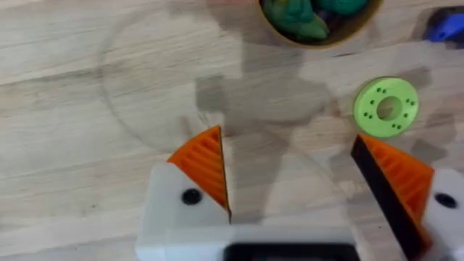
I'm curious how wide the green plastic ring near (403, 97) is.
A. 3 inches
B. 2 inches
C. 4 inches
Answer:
C
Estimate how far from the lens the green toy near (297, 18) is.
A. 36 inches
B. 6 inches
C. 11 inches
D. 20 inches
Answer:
C
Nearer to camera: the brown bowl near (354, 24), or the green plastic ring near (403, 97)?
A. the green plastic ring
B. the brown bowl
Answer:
B
